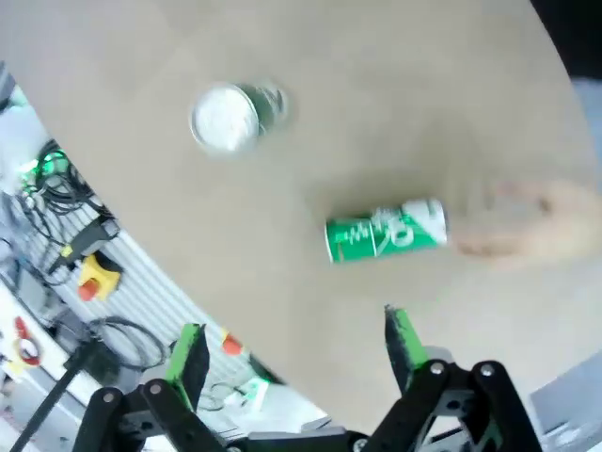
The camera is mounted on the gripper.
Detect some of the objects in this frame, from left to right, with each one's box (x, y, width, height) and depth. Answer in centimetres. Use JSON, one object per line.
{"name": "black cable", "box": [13, 196, 59, 90], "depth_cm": 63.5}
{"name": "black cable", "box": [35, 140, 78, 78], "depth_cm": 56.3}
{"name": "black cable", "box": [87, 315, 79, 56], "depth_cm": 74.2}
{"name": "green soda can", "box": [325, 200, 122, 63], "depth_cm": 34.0}

